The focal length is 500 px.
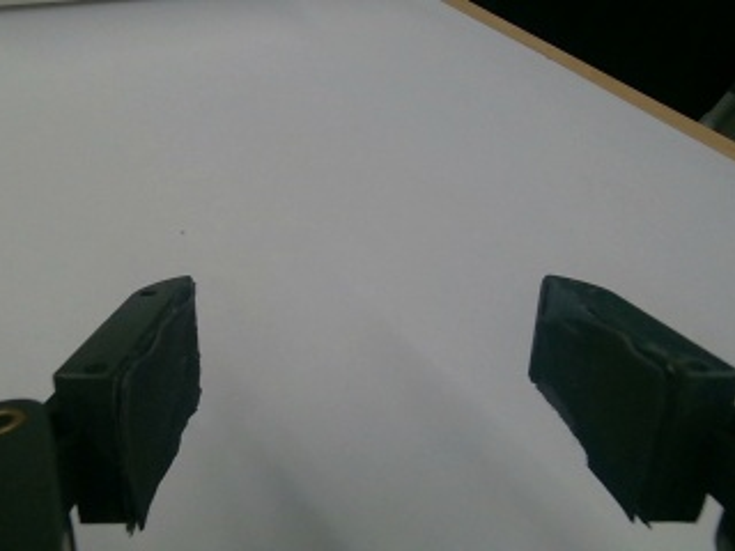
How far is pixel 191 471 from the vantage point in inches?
5.34

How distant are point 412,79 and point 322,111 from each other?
0.087m

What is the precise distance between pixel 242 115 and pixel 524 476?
8.29 inches

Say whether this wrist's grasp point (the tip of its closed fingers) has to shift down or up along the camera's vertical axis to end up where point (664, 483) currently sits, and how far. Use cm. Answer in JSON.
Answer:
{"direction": "down", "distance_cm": 2.3}

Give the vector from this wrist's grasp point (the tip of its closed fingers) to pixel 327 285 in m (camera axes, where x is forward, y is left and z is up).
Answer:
(0.082, 0.014, 0.002)

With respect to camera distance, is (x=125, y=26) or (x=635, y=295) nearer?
(x=635, y=295)

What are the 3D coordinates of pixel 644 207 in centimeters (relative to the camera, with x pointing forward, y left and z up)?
(29.5, -15.4, 3.8)

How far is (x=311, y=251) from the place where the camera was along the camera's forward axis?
0.205 meters

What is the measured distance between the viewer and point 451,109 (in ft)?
1.053

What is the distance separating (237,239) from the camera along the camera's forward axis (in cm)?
19.8

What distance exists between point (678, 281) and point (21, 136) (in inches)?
12.30

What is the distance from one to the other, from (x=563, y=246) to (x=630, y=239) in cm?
4.4

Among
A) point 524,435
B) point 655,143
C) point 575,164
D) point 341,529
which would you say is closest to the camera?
point 341,529

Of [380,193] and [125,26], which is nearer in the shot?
[380,193]

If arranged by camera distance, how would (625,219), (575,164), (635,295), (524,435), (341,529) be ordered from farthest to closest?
1. (575,164)
2. (625,219)
3. (635,295)
4. (524,435)
5. (341,529)

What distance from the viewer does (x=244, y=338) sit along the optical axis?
0.169 meters

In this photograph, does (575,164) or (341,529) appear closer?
(341,529)

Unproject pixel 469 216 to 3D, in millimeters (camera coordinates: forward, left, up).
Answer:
(249, -49, 28)

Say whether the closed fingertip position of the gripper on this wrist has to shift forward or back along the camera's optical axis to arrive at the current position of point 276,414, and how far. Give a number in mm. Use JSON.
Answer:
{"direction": "forward", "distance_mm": 41}

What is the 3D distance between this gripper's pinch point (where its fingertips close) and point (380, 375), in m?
0.068

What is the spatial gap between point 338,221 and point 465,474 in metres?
0.115

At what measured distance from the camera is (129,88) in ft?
0.819

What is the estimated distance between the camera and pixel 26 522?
0.045 meters

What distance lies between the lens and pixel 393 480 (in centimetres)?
15.0

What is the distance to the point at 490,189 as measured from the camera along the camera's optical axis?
0.270 m

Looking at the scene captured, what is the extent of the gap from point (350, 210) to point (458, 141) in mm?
101

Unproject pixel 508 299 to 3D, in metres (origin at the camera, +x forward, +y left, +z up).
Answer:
(0.216, -0.059, -0.010)
